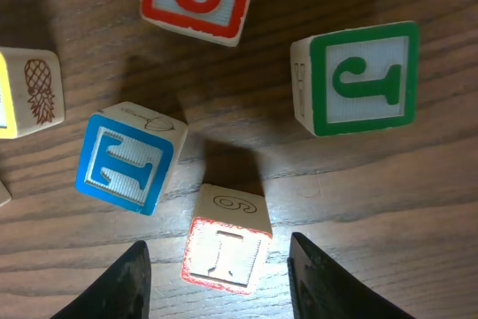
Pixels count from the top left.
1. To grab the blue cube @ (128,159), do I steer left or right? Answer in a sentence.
For alignment with the blue cube @ (128,159), the direction of travel is left.
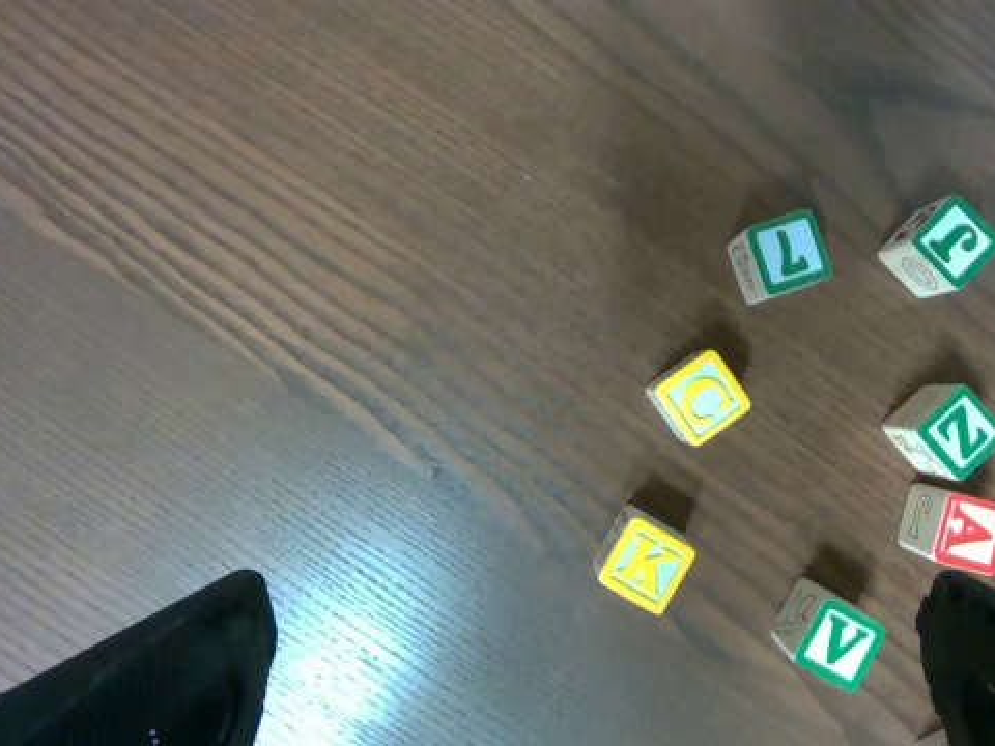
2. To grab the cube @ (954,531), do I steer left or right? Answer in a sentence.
For alignment with the cube @ (954,531), the direction of travel is right.
